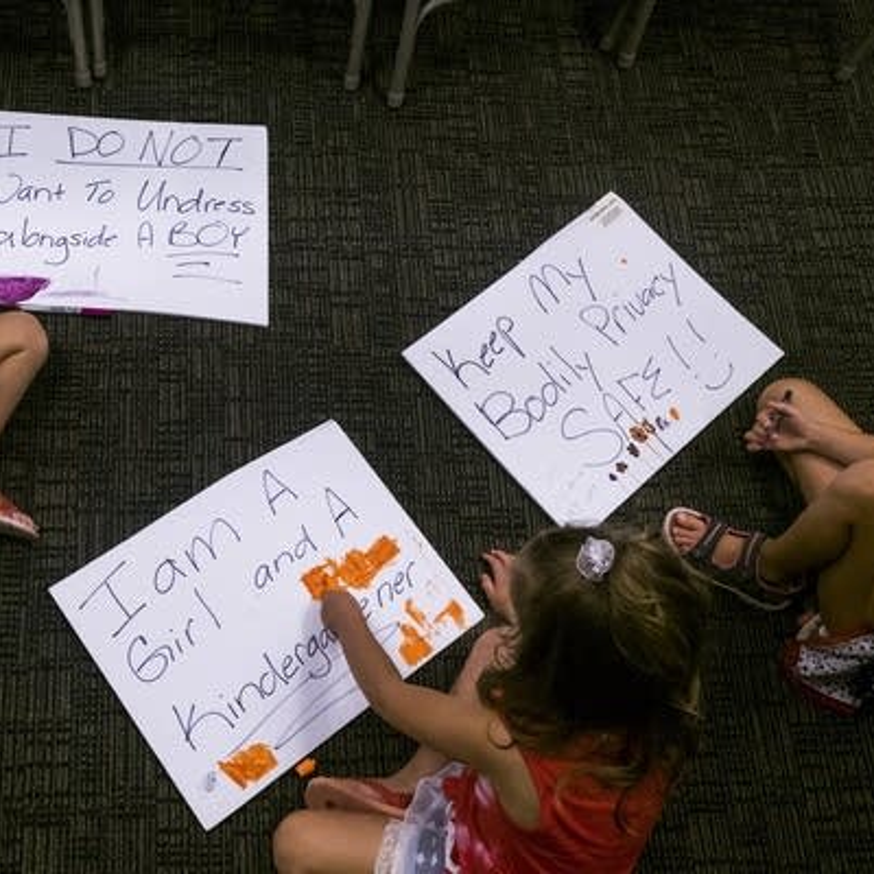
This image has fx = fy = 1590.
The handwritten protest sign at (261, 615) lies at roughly 7.2 feet from the camera.
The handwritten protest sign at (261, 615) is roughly 1.5 feet across.
